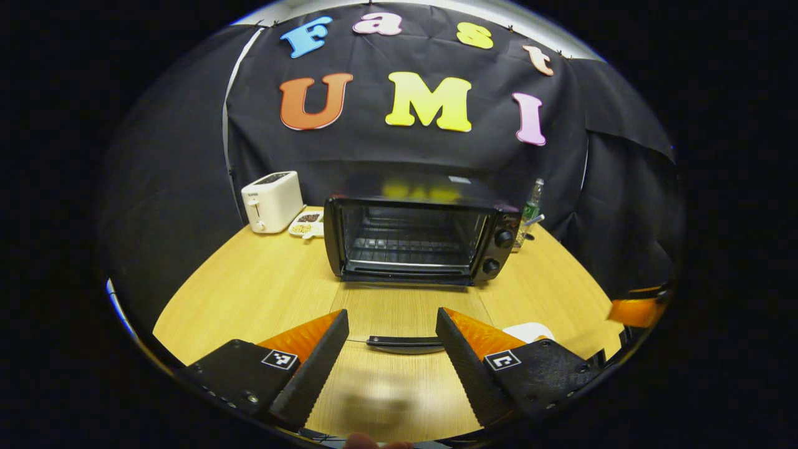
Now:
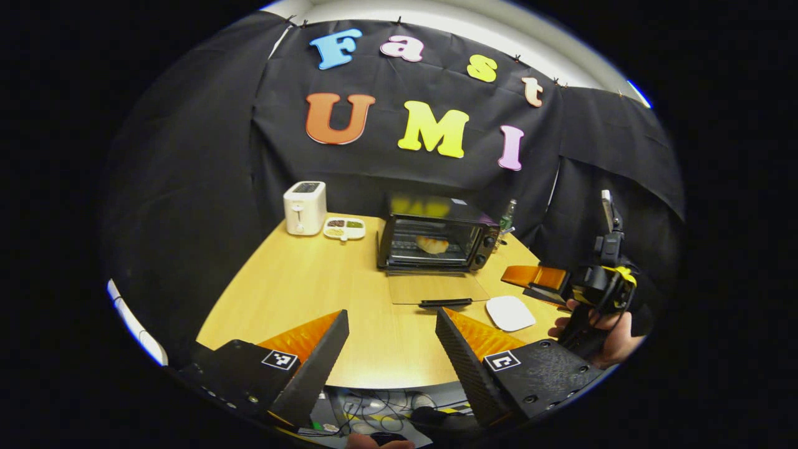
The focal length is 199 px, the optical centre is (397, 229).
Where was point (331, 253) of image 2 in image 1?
[288, 255]
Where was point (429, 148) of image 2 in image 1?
[425, 122]
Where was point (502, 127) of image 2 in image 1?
[515, 95]
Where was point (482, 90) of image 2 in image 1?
[480, 57]
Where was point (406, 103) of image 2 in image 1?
[391, 75]
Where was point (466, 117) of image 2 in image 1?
[468, 84]
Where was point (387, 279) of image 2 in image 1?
[343, 294]
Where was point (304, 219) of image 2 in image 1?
[263, 215]
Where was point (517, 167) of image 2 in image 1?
[541, 141]
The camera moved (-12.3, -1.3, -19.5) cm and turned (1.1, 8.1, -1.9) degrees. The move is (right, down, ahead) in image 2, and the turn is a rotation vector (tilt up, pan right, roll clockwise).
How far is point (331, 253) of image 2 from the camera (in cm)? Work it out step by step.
In image 1: (288, 255)
Lens distortion: too large to triangulate
Estimated depth: about 58.0 cm
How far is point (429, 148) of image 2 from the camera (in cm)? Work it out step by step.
In image 1: (425, 122)
Lens distortion: too large to triangulate
Estimated depth: about 87.8 cm
